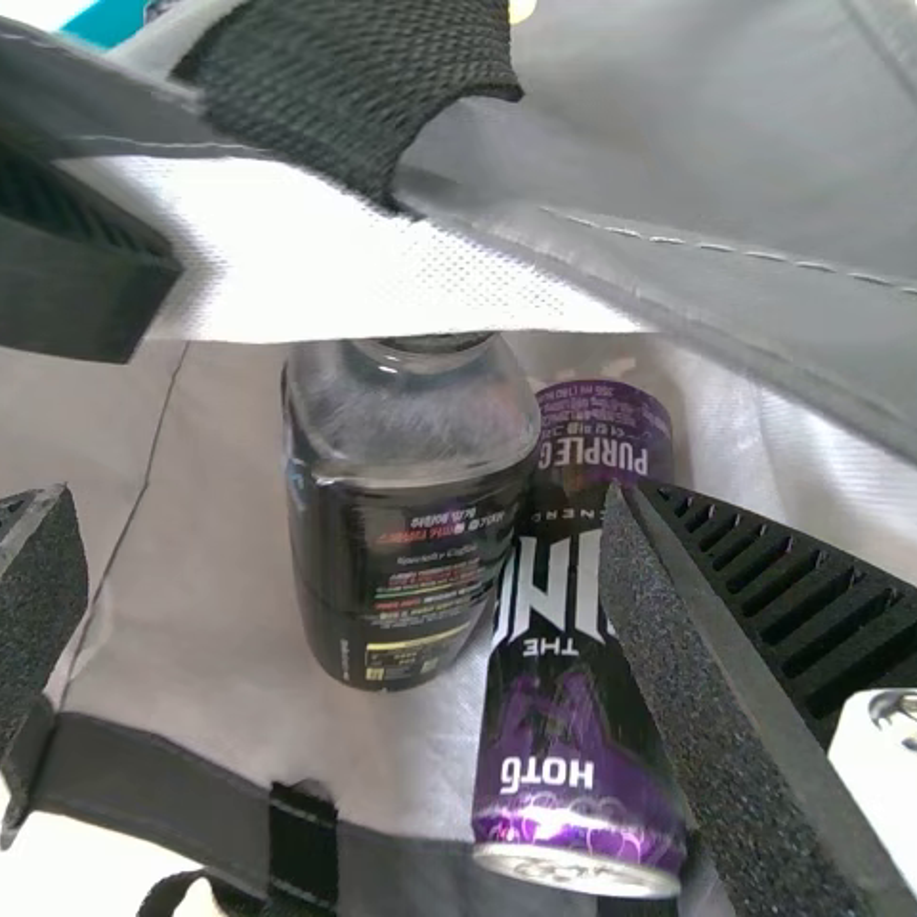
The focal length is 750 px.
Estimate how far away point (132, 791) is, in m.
0.191
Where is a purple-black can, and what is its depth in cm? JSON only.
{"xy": [575, 803], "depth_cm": 18.3}
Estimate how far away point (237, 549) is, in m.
0.287
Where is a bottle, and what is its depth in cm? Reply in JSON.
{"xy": [409, 430], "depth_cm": 17.8}
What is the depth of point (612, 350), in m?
0.321
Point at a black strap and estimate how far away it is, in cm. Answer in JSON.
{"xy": [333, 85], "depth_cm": 9.3}
